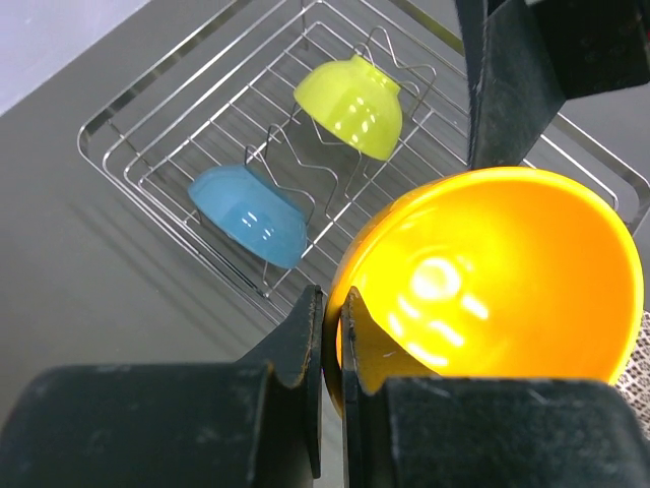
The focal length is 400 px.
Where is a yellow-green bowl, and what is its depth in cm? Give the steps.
Pixel: (348, 96)
Edge pixels: (313, 71), (399, 132)
Apparent size = √((399 - 313)² + (132 - 71)²) = 105 px
Actual size ≈ 9.6 cm
Distance from the camera = focal length × actual size / apparent size = 400 × 9.6 / 105 = 36.6 cm
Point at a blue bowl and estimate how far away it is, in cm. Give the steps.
Pixel: (245, 205)
Edge pixels: (202, 174), (304, 250)
Apparent size = √((304 - 202)² + (250 - 174)²) = 127 px
Actual size ≈ 10.5 cm
Distance from the camera = focal length × actual size / apparent size = 400 × 10.5 / 127 = 33.1 cm
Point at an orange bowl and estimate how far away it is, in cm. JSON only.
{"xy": [498, 271], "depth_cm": 17.0}
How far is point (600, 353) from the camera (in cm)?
14.7
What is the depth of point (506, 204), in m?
0.144
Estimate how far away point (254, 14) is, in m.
0.481
